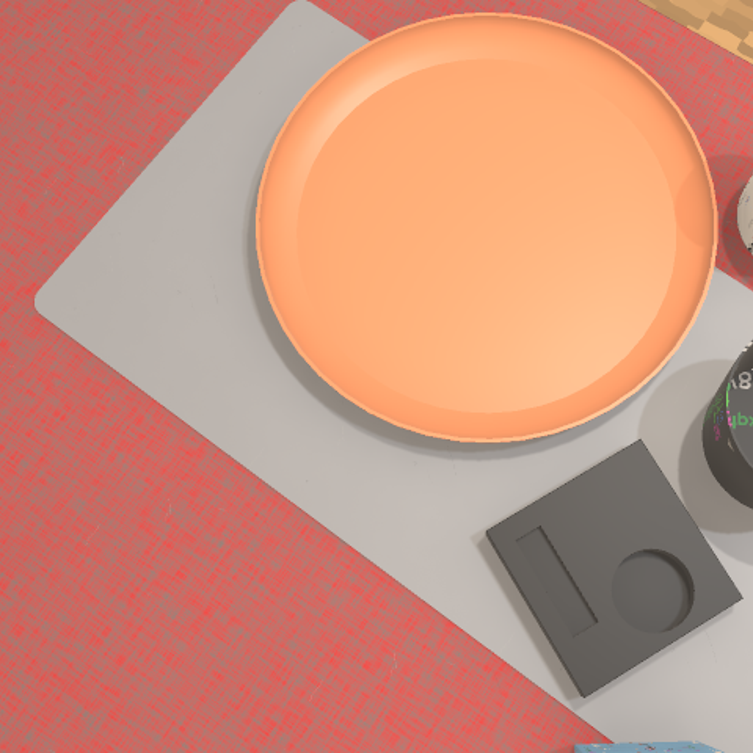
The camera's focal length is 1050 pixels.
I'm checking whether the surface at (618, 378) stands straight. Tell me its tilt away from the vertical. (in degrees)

61 degrees

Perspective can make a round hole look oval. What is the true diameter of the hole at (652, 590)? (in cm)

4.4cm

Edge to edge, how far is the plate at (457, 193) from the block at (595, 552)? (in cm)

2.2cm

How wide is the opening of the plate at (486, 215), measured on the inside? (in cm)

26.3cm

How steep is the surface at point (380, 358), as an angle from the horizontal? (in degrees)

0 degrees

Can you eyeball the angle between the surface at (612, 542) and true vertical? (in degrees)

90 degrees

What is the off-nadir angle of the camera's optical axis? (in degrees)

16 degrees

